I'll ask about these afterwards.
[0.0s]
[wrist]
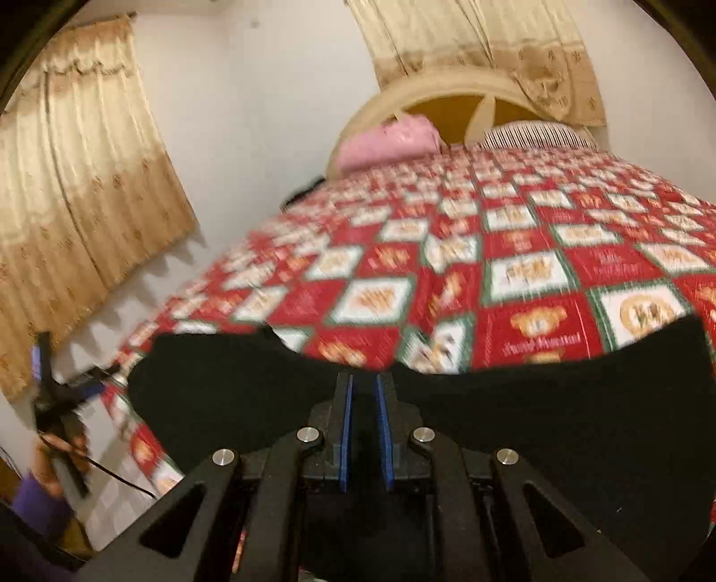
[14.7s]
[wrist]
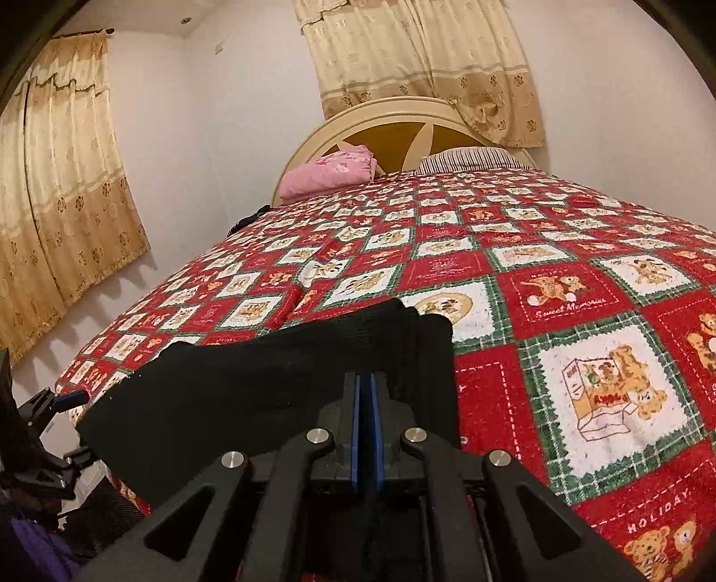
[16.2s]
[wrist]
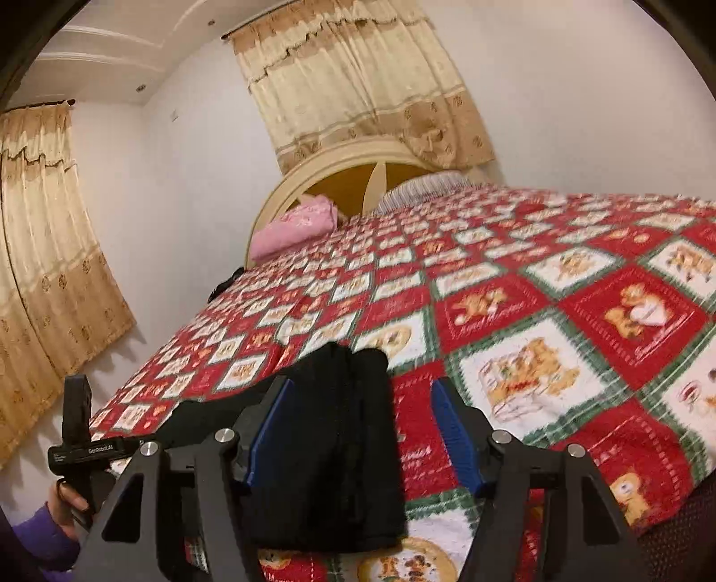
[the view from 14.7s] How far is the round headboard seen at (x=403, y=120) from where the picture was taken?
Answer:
The round headboard seen at (x=403, y=120) sits 147 centimeters from the camera.
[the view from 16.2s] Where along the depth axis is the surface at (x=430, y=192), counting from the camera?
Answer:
The surface at (x=430, y=192) has a depth from the camera of 143 centimeters.
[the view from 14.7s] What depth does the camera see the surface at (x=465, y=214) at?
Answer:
Measured from the camera, the surface at (x=465, y=214) is 51 centimeters away.
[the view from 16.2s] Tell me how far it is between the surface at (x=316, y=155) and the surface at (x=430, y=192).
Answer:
In the real scene, the surface at (x=316, y=155) and the surface at (x=430, y=192) are separated by 86 centimeters, point to point.
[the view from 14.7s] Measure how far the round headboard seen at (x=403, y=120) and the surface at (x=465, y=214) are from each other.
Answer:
A string stretched from the round headboard seen at (x=403, y=120) to the surface at (x=465, y=214) would measure 140 centimeters.
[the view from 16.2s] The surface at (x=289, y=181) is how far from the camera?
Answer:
The surface at (x=289, y=181) sits 179 centimeters from the camera.
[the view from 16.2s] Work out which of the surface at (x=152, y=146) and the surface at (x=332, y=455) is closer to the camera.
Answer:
Between the surface at (x=152, y=146) and the surface at (x=332, y=455), the one more in the foreground is the surface at (x=332, y=455).
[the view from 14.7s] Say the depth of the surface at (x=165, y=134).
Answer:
Measured from the camera, the surface at (x=165, y=134) is 138 centimeters away.
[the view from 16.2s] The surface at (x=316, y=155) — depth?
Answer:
The z-distance from the camera to the surface at (x=316, y=155) is 170 centimeters.
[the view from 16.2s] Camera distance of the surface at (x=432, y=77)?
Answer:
In camera coordinates, the surface at (x=432, y=77) has a depth of 136 centimeters.
